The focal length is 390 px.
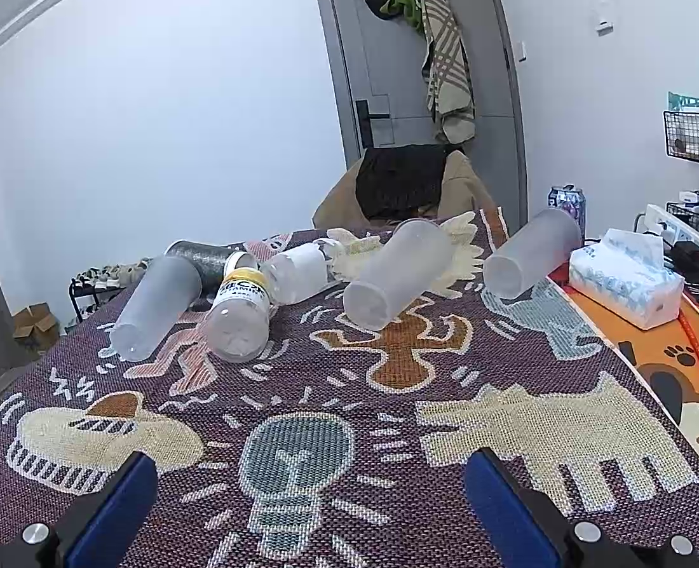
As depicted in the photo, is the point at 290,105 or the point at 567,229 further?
the point at 290,105

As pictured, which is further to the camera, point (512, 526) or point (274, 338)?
point (274, 338)

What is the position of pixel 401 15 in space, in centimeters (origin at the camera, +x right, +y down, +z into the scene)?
(28.2, -130.8, 155.1)

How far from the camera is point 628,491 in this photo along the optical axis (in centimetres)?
16.8

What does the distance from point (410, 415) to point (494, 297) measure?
9.26 inches

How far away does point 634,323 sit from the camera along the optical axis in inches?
13.90

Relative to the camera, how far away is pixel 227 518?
194 millimetres

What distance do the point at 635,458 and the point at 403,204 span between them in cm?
98.8

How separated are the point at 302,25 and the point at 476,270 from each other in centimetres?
167.1

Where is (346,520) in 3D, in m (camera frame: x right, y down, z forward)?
(0.001, 0.131, 0.189)

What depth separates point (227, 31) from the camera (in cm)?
159.0

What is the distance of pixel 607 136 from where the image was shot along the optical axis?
1.023m

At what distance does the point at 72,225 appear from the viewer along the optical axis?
192.4cm

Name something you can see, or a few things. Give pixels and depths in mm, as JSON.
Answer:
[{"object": "yellow-labelled bottle", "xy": [240, 311], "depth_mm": 357}, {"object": "tissue pack", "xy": [627, 279], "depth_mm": 359}]

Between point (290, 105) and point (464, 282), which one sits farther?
point (290, 105)

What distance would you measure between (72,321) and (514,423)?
2527 mm

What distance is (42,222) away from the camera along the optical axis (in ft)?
6.254

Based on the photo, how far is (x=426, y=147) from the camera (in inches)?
43.55
